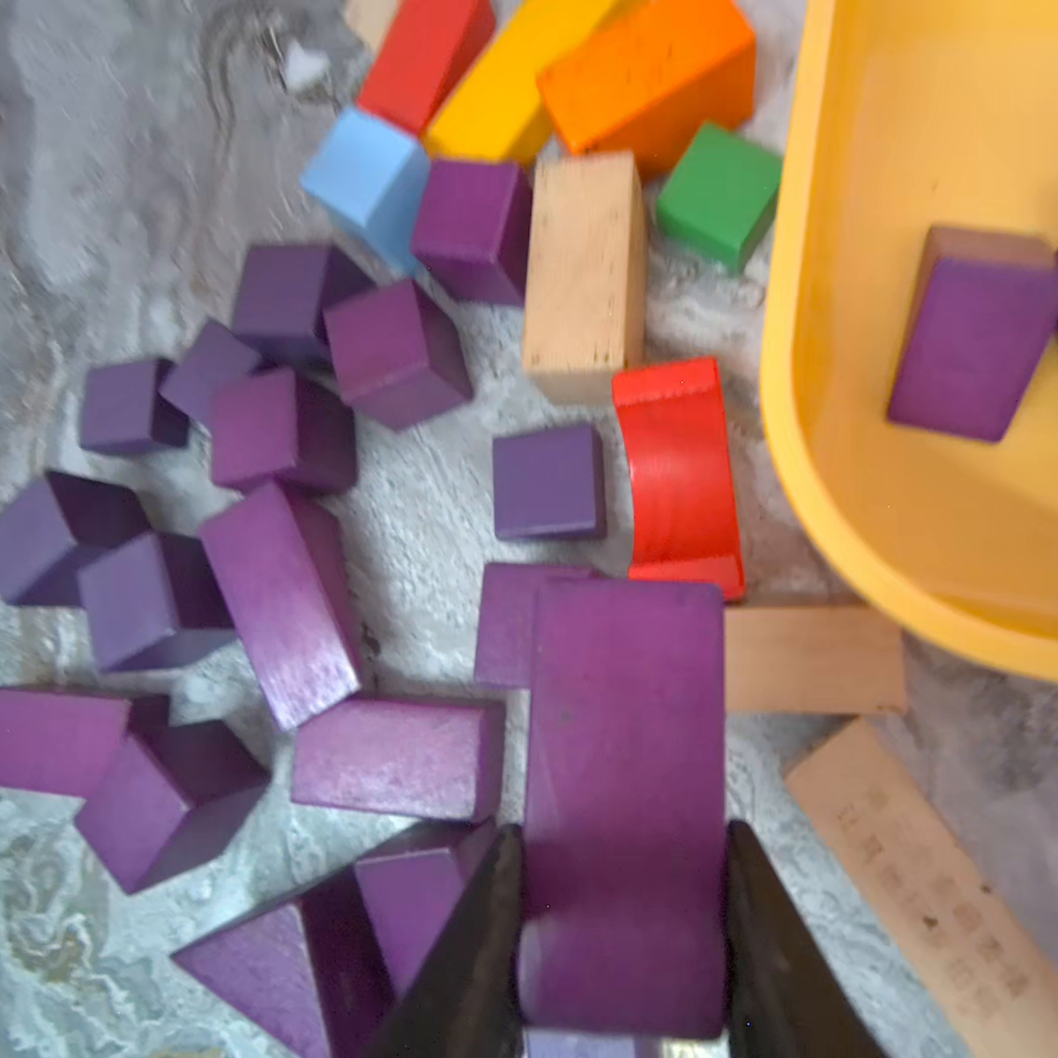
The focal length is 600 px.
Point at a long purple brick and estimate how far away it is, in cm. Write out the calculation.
Location: (271, 541)
Edge pixels: (254, 491), (337, 702)
Apparent size = √((337 − 254)² + (702 − 491)²) = 227 px
Physical size ≈ 6.4 cm
Distance = focal length × physical size / apparent size = 600 × 6.4 / 227 = 16.9 cm
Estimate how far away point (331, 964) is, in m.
0.152
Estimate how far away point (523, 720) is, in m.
0.176
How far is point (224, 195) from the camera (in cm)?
23.2
